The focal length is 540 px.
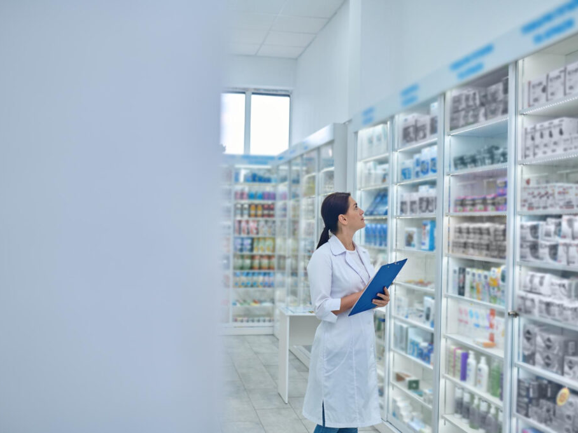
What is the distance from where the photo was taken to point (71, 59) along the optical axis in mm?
717

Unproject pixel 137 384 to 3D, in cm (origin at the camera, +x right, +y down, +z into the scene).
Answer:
(-20, 23, 72)

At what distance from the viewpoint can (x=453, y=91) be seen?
3.89 meters

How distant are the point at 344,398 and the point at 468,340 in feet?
4.62

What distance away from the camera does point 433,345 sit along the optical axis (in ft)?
13.7

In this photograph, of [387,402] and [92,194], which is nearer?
[92,194]

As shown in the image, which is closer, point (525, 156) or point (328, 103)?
point (525, 156)

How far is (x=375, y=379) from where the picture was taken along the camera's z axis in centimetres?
282

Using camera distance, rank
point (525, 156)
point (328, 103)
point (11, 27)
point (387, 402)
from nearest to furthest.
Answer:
point (11, 27), point (525, 156), point (387, 402), point (328, 103)

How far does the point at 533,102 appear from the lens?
3027mm

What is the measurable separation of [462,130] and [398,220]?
50.2 inches

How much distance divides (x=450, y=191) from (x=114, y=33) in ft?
11.5

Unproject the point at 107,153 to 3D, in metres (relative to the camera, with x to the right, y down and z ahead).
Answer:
(-0.24, -0.08, 0.72)

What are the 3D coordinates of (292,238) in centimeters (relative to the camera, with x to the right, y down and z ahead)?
(6, 36, 889)

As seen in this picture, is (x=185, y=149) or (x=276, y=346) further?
(x=276, y=346)

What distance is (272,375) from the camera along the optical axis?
6506mm

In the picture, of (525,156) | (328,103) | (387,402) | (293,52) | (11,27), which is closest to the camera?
(11,27)

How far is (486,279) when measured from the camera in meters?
3.54

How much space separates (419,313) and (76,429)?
404 centimetres

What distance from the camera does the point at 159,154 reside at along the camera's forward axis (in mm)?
725

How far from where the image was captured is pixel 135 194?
721 mm

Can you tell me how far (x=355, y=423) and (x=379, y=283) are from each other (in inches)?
27.9

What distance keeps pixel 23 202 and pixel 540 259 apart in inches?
114
